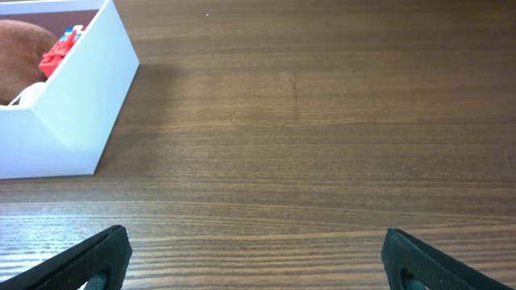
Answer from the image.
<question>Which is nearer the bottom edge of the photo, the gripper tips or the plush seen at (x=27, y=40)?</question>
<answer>The gripper tips.</answer>
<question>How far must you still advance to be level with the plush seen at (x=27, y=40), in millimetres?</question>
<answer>Roughly 227 mm.</answer>
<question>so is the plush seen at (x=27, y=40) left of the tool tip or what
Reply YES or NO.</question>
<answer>YES</answer>
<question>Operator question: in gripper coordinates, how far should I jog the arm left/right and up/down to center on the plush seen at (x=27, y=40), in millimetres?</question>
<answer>248 mm left, 57 mm up.</answer>
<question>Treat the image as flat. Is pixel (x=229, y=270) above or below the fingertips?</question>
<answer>Below.</answer>
